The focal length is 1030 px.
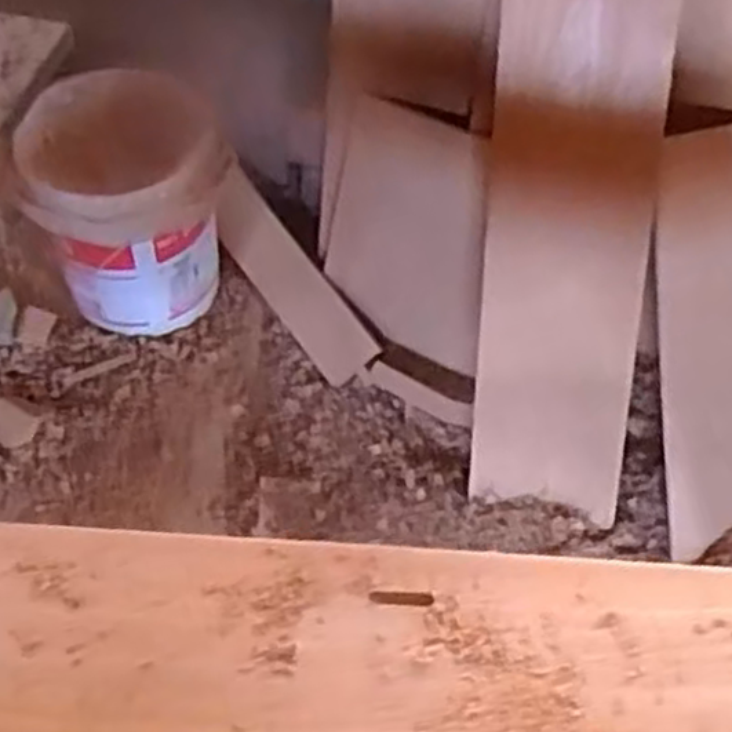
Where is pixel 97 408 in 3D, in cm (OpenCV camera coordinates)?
(-46.4, 7.3, 176.7)

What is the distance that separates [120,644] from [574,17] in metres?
0.963

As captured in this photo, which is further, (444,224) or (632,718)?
(444,224)

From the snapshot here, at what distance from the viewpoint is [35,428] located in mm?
1706

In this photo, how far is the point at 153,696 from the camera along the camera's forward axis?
1.976 ft

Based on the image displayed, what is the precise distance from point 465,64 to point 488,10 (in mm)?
84

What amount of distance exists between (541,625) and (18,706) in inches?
12.32

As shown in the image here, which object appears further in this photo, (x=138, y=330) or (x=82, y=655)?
(x=138, y=330)

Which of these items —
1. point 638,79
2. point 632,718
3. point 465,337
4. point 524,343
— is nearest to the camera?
point 632,718

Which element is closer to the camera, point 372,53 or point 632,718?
point 632,718

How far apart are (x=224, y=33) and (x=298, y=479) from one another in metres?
0.821

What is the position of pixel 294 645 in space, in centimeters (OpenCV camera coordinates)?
(-4.3, 16.8, 62.4)

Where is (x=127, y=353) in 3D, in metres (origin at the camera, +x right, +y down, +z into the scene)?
(-0.426, -0.022, 1.831)

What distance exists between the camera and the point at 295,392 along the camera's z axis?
5.949ft

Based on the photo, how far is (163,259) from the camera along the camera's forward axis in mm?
1664

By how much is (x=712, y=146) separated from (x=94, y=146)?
1.024 metres

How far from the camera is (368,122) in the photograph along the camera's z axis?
1.659 meters

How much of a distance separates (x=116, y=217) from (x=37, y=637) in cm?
102.8

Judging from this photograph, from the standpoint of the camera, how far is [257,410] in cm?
179.5

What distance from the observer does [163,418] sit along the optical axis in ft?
5.845

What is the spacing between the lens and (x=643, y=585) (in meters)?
0.661

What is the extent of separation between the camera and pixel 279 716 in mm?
599

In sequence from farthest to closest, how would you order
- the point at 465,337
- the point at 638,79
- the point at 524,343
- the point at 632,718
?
the point at 465,337 → the point at 524,343 → the point at 638,79 → the point at 632,718
